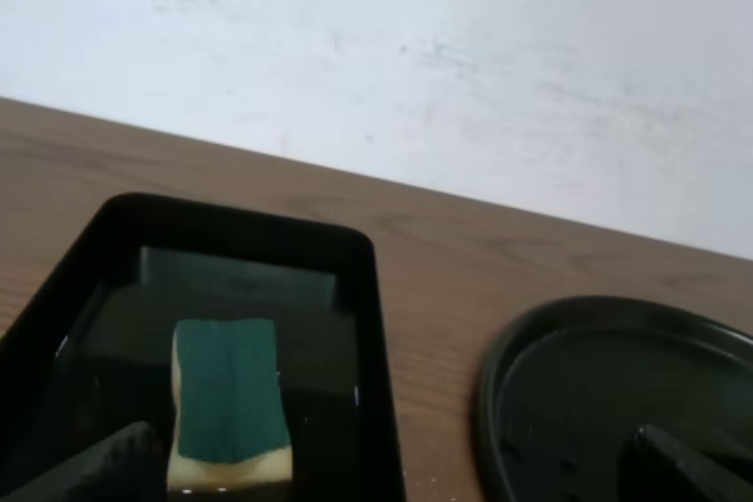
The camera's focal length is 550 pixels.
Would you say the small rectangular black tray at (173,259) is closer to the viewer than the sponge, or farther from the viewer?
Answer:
farther
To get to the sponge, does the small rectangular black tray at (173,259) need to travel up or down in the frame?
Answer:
down
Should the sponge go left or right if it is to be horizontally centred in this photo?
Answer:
right
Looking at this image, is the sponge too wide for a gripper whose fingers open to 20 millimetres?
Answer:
yes
